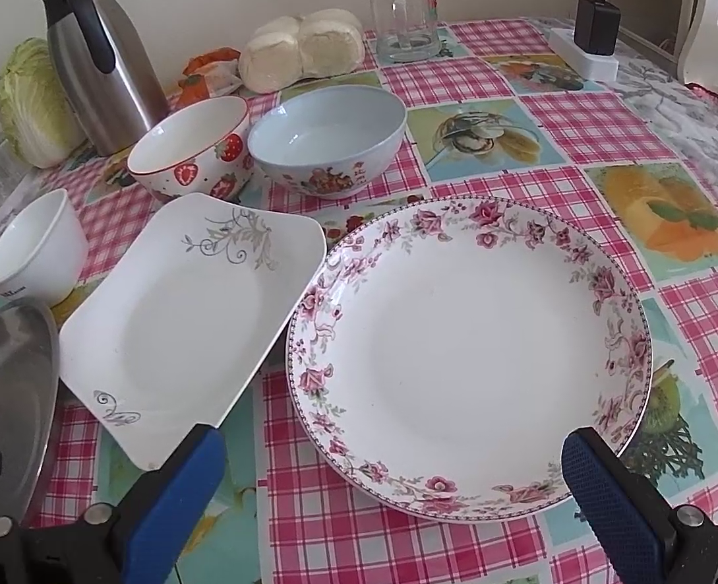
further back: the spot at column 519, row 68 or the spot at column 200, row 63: the spot at column 200, row 63
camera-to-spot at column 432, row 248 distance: 24.1 cm
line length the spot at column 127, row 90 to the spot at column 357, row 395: 49.0 cm
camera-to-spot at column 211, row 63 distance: 46.8 cm
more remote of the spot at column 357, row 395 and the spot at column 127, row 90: the spot at column 127, row 90
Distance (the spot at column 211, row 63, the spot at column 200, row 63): 4.1 cm
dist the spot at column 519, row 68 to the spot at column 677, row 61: 29.5 cm
